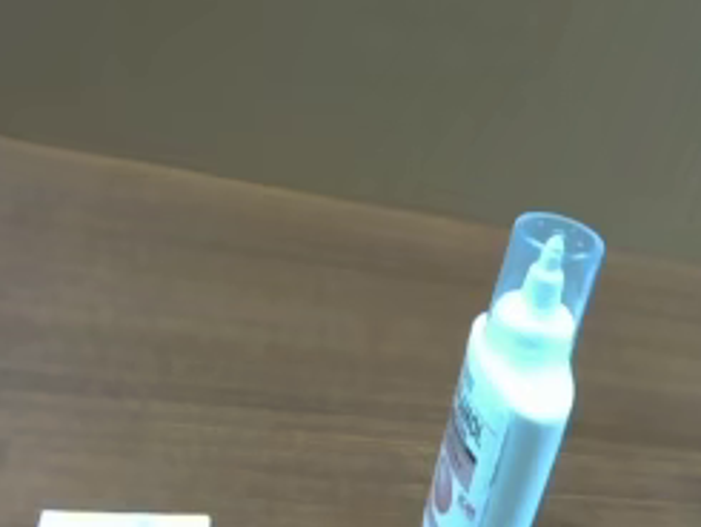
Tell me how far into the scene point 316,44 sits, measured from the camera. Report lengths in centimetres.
57.0 cm.
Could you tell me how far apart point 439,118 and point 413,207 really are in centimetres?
6.3 cm.
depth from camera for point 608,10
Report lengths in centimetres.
54.8 cm.
